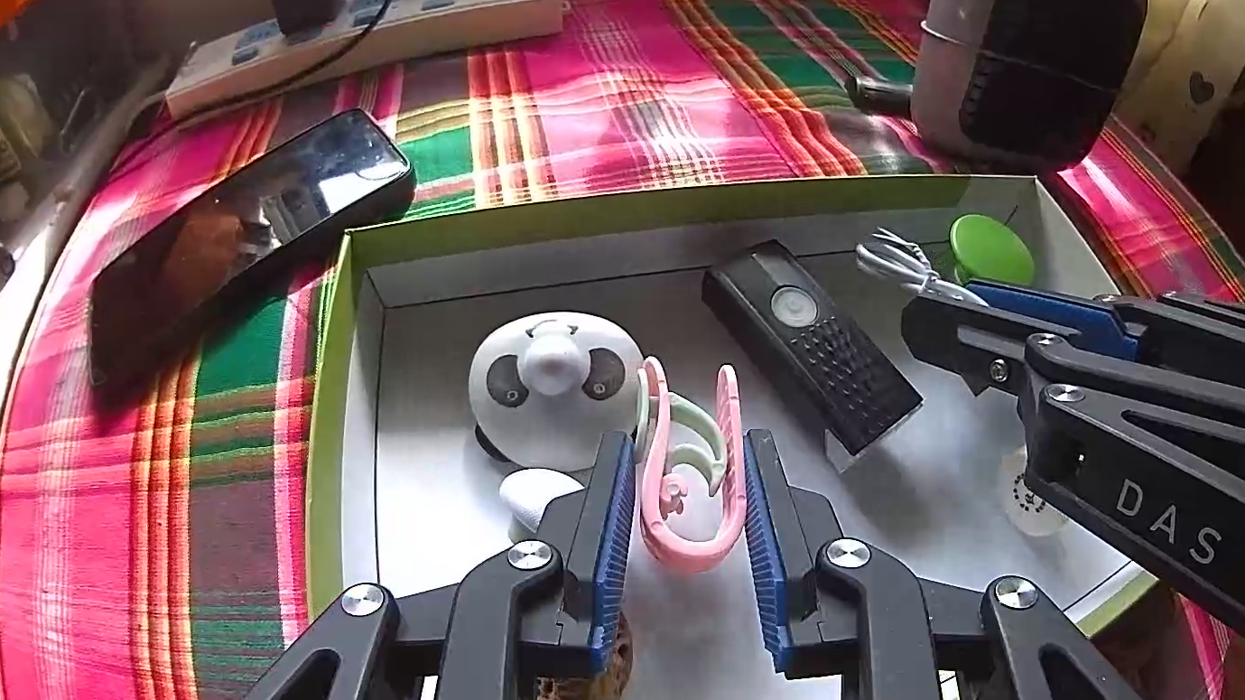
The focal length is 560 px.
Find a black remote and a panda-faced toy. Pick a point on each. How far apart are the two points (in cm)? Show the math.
Black remote: at (812, 352), depth ≈ 13.9 cm
Panda-faced toy: at (550, 379), depth ≈ 12.7 cm
Difference across the image ≈ 6.4 cm
Depth difference = 13.9 - 12.7 = 1.2 cm
Distance = sqrt(difference across the image^2 + depth difference^2) = sqrt(6.4^2 + 1.2^2) = 6.5 cm
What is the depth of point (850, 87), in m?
0.274
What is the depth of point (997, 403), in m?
0.161
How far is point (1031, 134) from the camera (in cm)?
22.1
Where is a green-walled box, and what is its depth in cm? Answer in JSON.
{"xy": [595, 208], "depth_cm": 14.9}
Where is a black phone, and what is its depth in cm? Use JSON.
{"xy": [243, 226], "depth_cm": 16.2}
